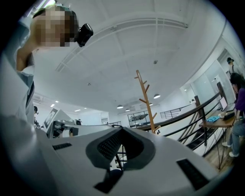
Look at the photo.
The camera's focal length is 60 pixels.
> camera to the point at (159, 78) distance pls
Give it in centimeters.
Estimated at 363.8 centimeters.
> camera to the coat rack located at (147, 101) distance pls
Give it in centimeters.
Estimated at 54.3 centimeters.
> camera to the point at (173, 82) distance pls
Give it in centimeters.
Estimated at 287.8 centimeters.
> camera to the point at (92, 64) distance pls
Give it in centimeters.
Estimated at 219.5 centimeters.
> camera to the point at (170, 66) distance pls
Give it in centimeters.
Estimated at 253.4 centimeters.
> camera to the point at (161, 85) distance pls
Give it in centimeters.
Estimated at 428.4 centimeters.
